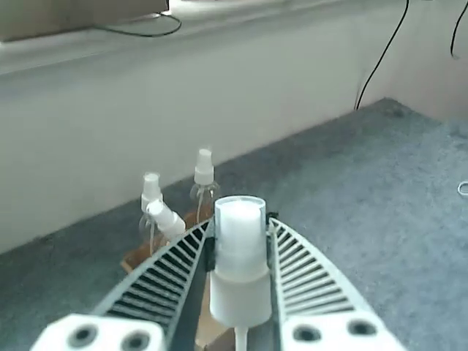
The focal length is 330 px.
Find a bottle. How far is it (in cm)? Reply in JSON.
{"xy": [205, 190], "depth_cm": 39.2}
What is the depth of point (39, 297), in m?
0.404
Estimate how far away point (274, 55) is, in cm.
55.0
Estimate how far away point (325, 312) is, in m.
0.083
